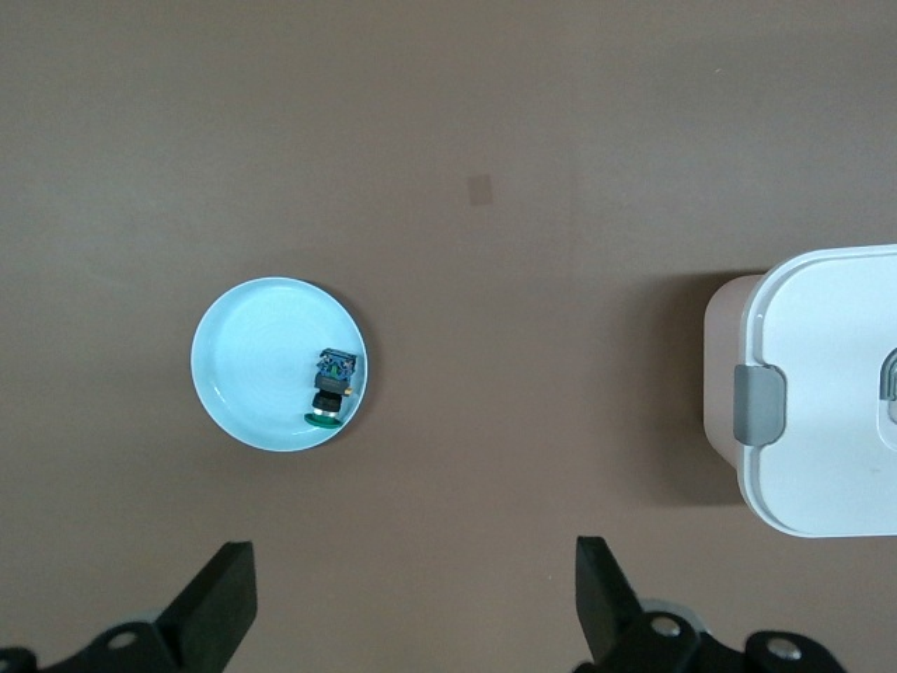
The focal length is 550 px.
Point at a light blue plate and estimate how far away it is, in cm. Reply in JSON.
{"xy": [259, 340], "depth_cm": 57.4}
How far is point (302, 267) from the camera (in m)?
0.566
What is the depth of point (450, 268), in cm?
56.4
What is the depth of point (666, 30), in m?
0.531
